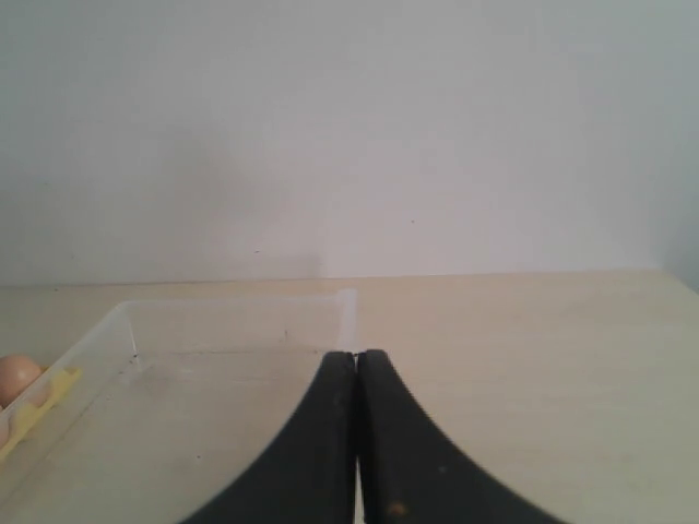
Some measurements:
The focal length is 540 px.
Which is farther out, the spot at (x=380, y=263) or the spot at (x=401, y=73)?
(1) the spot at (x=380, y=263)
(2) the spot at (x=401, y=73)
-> 1
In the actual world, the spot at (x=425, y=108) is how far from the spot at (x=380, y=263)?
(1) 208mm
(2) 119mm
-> 1
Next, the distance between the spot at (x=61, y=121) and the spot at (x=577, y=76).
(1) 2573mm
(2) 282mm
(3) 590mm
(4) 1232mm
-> 3
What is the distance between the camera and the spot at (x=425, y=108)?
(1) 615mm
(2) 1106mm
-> 1
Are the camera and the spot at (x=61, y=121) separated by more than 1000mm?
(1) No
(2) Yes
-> 1
